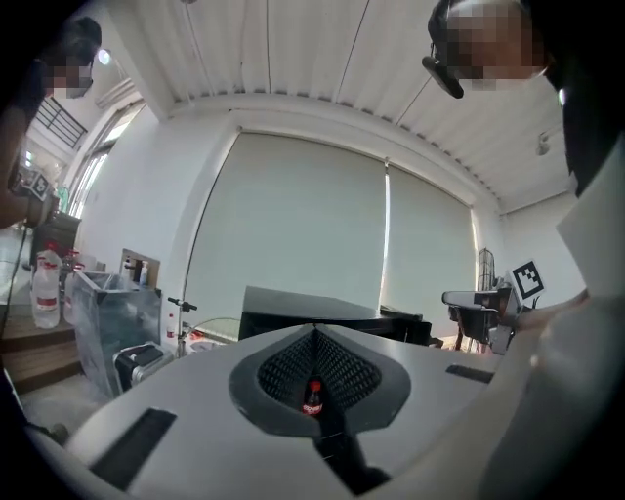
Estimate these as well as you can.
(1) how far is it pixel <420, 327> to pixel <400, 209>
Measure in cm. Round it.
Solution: About 147 centimetres.
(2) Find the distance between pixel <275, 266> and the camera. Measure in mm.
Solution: About 1189 millimetres.
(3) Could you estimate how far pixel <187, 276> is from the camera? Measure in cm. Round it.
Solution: About 108 centimetres.
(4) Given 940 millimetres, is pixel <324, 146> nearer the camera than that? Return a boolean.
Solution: False
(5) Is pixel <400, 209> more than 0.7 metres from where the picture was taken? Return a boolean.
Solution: True
